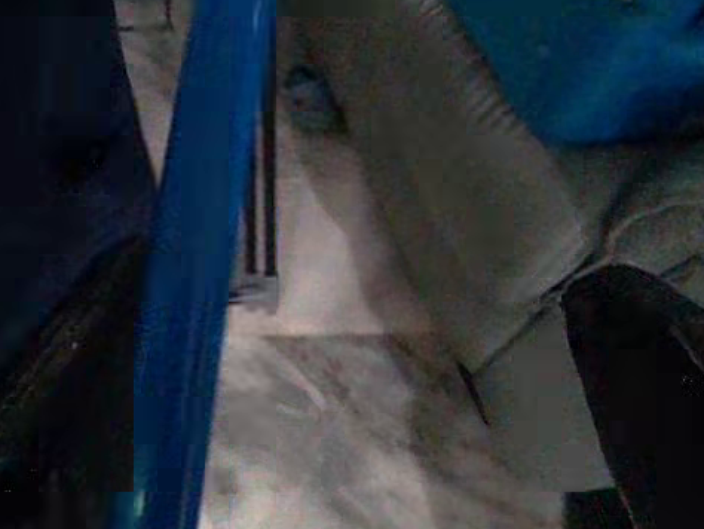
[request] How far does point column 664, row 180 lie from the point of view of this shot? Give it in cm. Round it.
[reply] roughly 49 centimetres
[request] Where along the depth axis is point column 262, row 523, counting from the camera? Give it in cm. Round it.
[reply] roughly 70 centimetres
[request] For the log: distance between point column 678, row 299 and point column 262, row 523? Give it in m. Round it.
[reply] roughly 0.71 metres
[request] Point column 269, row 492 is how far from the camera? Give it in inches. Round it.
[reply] roughly 29 inches
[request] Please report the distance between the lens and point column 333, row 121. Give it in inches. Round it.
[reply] roughly 43 inches
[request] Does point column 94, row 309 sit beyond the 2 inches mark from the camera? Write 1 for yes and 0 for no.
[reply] 1
